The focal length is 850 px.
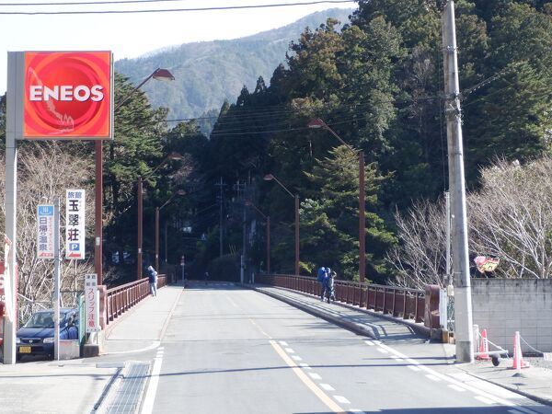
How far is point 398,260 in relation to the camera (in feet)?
201

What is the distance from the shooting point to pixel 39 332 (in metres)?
23.1

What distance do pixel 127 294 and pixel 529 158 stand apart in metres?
31.0

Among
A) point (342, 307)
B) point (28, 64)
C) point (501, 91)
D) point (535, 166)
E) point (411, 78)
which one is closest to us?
point (28, 64)

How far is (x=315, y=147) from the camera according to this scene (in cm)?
7650

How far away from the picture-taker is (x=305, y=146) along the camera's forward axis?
78.3m

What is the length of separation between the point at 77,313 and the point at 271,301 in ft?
89.9

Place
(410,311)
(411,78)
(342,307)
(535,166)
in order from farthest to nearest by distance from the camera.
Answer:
1. (411,78)
2. (535,166)
3. (342,307)
4. (410,311)

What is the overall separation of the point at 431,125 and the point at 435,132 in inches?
25.3

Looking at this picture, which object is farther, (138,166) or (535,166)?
(138,166)

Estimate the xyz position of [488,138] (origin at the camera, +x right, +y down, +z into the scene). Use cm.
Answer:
(1511, -486, 6024)

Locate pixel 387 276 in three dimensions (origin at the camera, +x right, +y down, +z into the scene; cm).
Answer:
(871, 541, 6613)

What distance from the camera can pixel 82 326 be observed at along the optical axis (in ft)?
68.9

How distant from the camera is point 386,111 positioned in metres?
70.9

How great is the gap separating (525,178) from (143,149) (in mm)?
40310

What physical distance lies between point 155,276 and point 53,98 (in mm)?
28303

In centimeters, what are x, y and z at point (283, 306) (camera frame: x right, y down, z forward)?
(40, 507, 4313)

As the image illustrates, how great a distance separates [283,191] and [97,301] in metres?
59.2

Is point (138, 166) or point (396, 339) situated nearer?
point (396, 339)

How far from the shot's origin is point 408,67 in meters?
75.3

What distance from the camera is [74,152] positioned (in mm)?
61297

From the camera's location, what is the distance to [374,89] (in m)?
71.4

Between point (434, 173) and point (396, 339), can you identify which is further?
point (434, 173)
